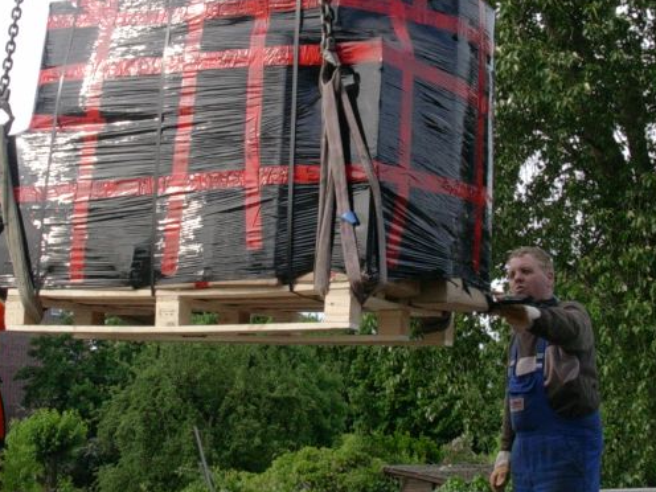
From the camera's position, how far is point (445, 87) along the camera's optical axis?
193 inches

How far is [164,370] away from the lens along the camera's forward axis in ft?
103

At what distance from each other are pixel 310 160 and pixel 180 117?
0.60 m

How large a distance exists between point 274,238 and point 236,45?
32.6 inches

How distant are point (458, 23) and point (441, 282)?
117 centimetres

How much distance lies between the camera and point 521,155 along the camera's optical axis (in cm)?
1430

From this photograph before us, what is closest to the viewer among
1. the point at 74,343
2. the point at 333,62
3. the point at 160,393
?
the point at 333,62

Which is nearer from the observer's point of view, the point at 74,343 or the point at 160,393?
the point at 160,393

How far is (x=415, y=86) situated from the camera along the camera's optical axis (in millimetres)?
4718

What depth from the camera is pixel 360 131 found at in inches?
174

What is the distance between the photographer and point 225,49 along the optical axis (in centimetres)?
473

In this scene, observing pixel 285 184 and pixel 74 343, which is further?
pixel 74 343

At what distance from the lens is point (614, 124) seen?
14192 millimetres

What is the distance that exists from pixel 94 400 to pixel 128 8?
4473cm

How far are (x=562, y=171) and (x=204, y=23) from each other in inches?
415

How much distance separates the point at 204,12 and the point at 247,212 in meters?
0.90

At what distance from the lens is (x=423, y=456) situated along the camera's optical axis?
3412cm

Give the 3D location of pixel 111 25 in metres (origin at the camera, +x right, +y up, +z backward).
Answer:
(-0.94, 0.96, -5.05)

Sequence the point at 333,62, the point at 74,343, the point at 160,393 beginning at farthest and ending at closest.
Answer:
the point at 74,343 > the point at 160,393 > the point at 333,62

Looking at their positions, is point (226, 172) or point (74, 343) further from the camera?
point (74, 343)

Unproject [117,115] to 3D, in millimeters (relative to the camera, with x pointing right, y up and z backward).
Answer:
(-892, 552, -4905)

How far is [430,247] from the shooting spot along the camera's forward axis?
4.66m

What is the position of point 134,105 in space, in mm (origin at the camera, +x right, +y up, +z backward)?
(-813, 592, -4861)
